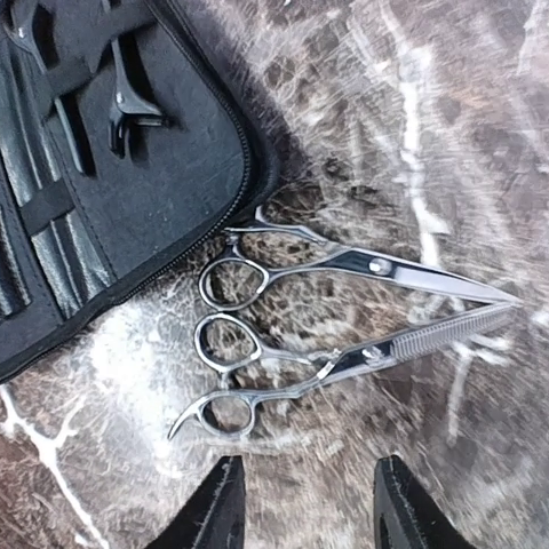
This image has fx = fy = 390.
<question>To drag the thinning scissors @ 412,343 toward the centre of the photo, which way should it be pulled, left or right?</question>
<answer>left</answer>
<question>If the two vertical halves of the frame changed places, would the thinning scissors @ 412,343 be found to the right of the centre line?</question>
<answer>no</answer>
